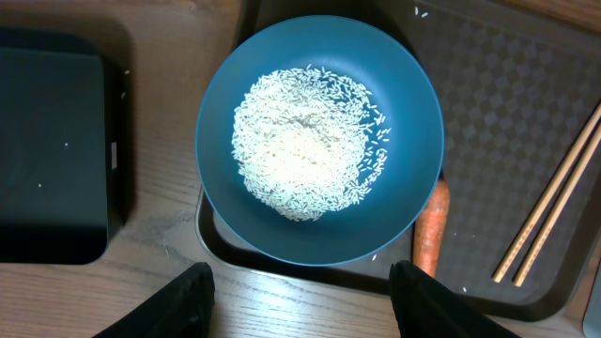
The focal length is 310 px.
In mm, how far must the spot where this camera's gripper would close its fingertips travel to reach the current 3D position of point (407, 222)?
193

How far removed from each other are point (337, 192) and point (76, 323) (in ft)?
0.962

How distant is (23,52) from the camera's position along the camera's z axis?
257mm

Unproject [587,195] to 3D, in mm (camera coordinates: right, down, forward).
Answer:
(308, 29, 327)

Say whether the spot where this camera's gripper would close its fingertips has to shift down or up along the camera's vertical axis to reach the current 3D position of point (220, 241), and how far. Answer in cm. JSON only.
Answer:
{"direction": "down", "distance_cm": 3.8}

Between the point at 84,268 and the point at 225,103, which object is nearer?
the point at 225,103

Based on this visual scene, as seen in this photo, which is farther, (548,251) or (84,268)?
(548,251)

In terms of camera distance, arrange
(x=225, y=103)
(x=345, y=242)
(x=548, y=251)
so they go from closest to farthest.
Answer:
(x=225, y=103) < (x=345, y=242) < (x=548, y=251)

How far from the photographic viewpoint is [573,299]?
34.9 cm

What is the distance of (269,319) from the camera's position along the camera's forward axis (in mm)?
321

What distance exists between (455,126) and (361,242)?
0.493 feet

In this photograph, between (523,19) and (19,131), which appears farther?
(523,19)

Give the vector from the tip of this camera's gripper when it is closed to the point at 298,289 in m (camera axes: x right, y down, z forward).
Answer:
(-0.004, 0.092, 0.223)

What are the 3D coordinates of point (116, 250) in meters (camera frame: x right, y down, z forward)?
(-0.181, 0.079, 0.294)

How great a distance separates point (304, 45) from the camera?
0.262 metres

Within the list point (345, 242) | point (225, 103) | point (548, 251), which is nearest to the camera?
point (225, 103)

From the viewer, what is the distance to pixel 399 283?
0.291ft

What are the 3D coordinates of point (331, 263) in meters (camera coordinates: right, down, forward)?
(0.025, 0.082, 0.265)

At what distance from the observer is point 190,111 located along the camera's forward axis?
0.279 metres

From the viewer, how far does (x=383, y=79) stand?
10.78 inches

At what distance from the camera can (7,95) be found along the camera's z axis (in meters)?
0.262

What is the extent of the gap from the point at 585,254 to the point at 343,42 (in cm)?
34.6

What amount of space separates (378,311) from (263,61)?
0.282 m

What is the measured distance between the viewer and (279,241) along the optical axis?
0.275 meters

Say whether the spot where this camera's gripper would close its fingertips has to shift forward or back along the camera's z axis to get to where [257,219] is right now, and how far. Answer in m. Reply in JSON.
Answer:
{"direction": "forward", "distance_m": 0.188}

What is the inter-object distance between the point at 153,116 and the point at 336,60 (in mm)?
174

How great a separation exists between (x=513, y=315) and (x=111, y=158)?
1.442ft
